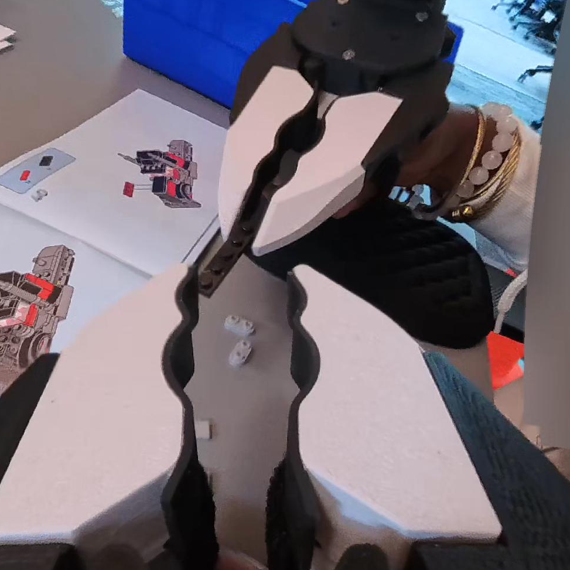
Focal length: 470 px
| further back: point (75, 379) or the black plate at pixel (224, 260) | The black plate at pixel (224, 260) |
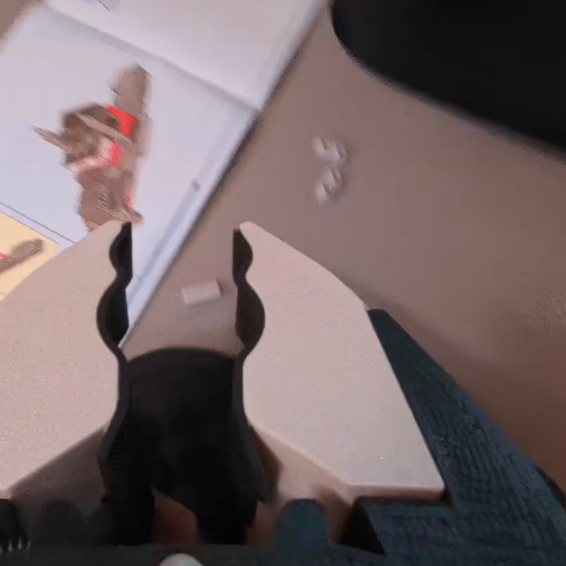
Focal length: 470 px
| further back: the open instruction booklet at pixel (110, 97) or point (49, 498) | The open instruction booklet at pixel (110, 97) |
